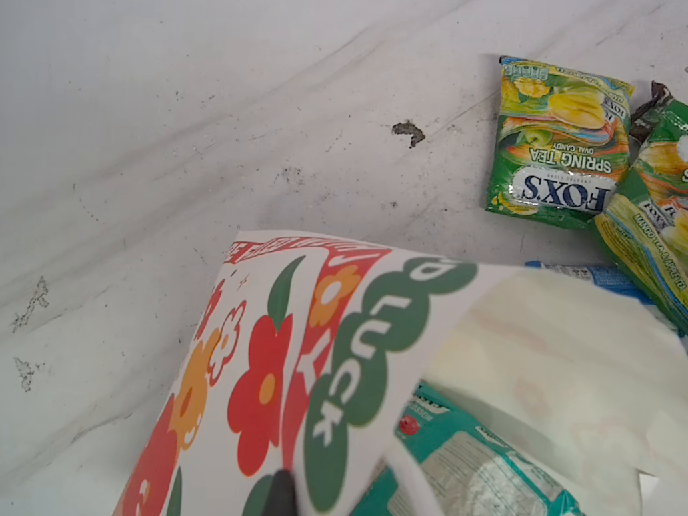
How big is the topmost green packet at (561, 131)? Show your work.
Actual span ≈ 14.2 cm
Edge pixels: (553, 225), (568, 69)
Span in the image = √((568 − 553)² + (225 − 69)²) = 157 px
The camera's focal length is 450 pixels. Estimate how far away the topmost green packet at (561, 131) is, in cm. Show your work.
Distance from the camera = focal length × actual span ÷ span in the image = 450 × 14.2 ÷ 157 = 40.7 cm
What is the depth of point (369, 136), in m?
0.439
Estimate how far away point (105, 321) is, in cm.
38.8
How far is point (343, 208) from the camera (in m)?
0.419
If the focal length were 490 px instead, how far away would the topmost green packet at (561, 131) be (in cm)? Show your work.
Distance from the camera = focal length × actual span ÷ span in the image = 490 × 14.2 ÷ 157 = 44.3 cm
